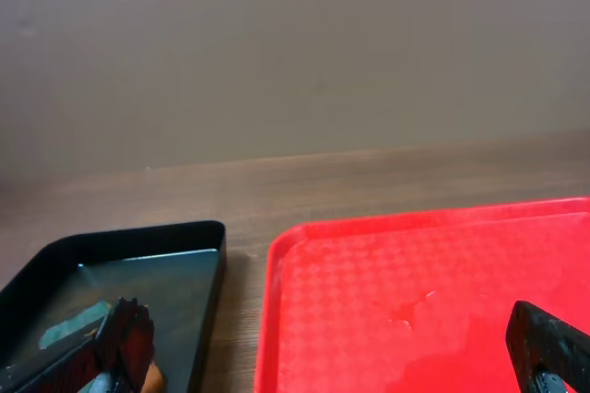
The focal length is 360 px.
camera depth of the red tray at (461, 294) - 319 mm
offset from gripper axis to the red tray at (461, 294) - right 118 mm / down 147 mm
